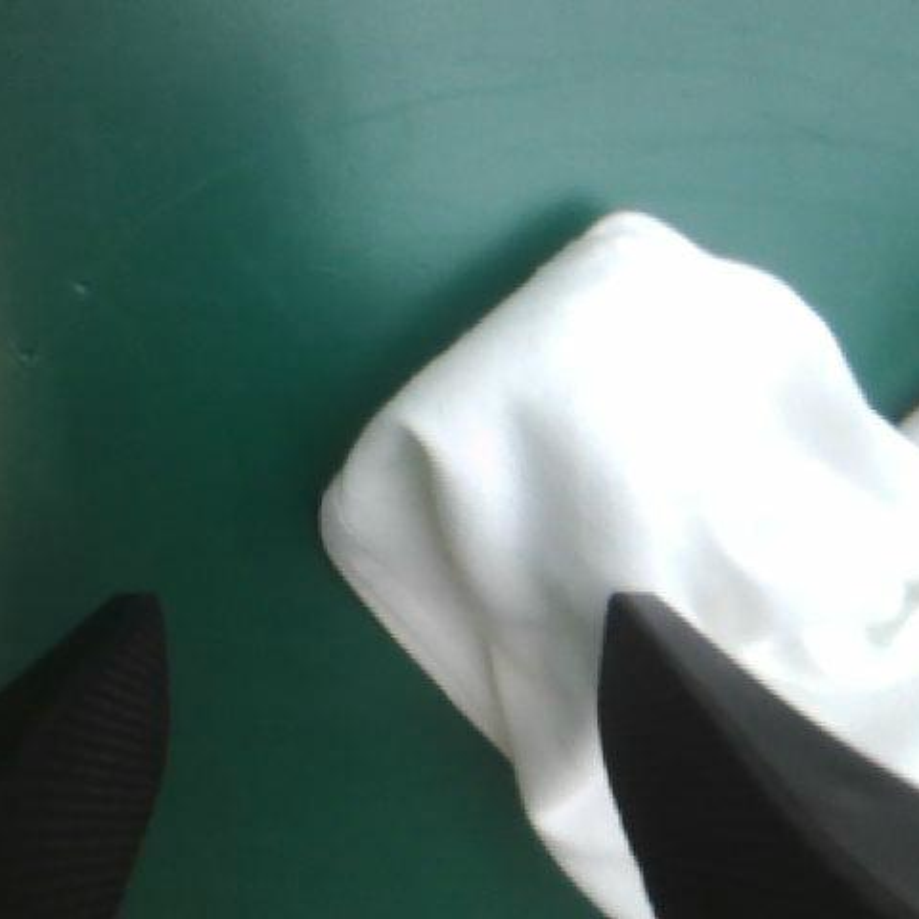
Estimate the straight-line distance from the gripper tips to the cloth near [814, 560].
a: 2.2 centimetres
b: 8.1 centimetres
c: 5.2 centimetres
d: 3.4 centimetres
b
